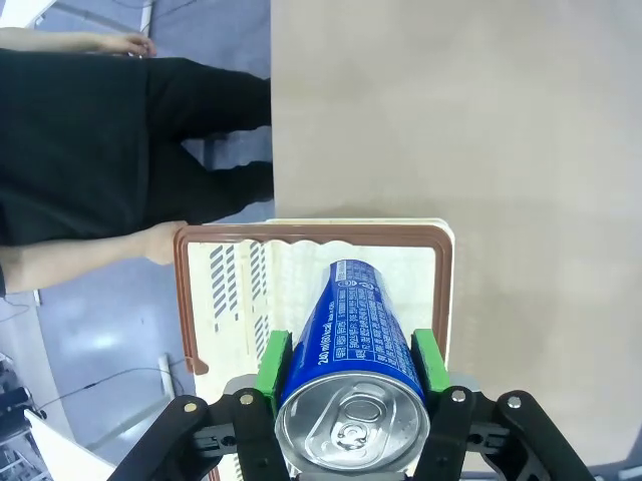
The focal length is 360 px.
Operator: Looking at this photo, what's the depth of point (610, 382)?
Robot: About 37.4 centimeters.
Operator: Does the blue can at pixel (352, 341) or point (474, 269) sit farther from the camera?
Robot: Point (474, 269) is further.
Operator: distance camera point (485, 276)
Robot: Depth: 42.9 centimeters.
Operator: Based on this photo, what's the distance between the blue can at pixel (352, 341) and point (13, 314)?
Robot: Straight line: 382.3 centimeters.
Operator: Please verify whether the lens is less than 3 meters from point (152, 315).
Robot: yes
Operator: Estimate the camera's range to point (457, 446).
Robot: Its depth is about 7.5 centimeters.
